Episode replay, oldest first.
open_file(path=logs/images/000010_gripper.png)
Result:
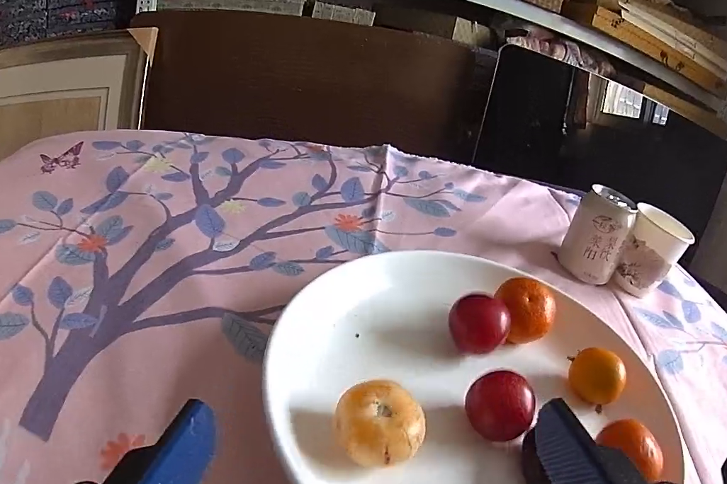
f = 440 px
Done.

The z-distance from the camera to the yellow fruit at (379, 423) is 7.3 inches.
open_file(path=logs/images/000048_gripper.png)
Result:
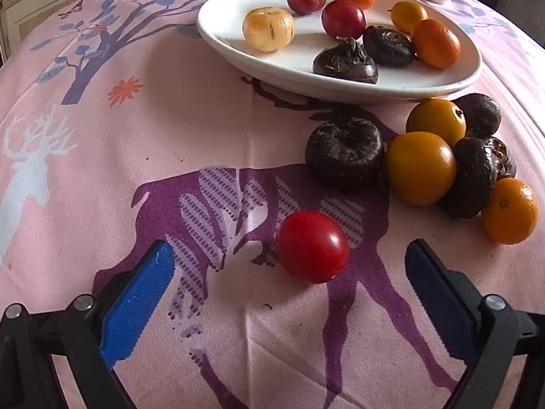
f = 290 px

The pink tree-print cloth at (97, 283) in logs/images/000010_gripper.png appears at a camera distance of 10.4 inches.
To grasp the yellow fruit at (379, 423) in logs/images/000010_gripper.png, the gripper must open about 1.6 inches.
